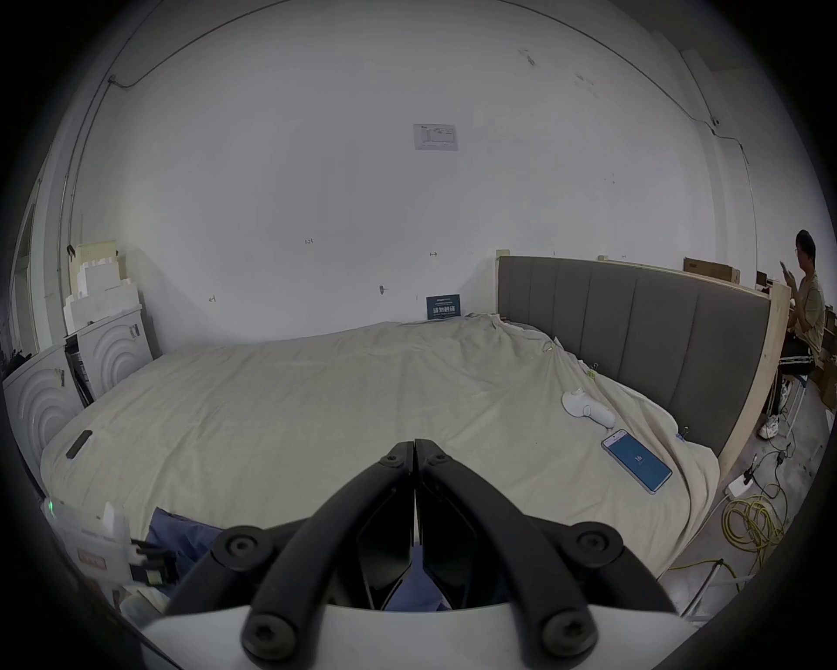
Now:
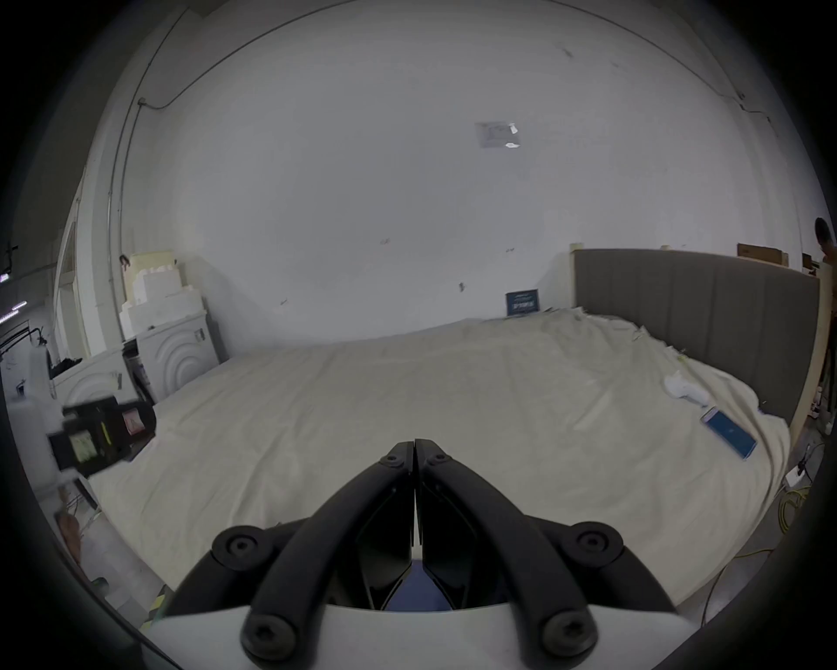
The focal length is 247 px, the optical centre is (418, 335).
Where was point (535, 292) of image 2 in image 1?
[457, 297]
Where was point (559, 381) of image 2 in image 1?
[449, 392]
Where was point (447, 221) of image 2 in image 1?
[371, 224]
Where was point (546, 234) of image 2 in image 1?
[472, 239]
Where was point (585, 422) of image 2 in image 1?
[462, 438]
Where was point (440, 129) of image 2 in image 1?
[376, 130]
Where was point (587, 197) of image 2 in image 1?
[521, 205]
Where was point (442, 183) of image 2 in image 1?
[370, 185]
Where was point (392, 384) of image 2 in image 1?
[292, 387]
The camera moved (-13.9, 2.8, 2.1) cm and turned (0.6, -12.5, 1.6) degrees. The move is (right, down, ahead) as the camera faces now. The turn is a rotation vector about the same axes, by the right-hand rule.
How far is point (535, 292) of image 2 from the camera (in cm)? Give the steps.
Same point in image 1: (457, 297)
Lens distortion: too large to triangulate
Depth by eye ~ 120.1 cm
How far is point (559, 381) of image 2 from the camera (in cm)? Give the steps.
Same point in image 1: (449, 392)
Lens distortion: too large to triangulate
Depth by eye ~ 53.1 cm
